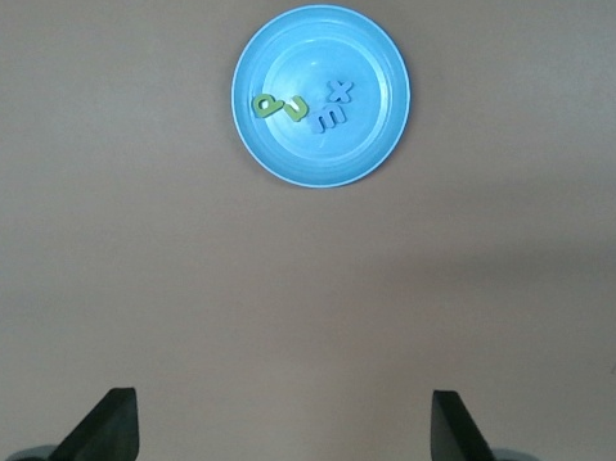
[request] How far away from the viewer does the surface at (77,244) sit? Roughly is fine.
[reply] 63 cm
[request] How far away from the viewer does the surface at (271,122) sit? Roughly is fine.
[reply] 58 cm
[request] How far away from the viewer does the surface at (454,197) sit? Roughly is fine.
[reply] 59 cm
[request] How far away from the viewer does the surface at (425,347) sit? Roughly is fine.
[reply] 62 cm
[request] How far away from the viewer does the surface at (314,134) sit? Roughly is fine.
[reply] 58 cm
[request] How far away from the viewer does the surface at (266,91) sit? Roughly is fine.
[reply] 58 cm
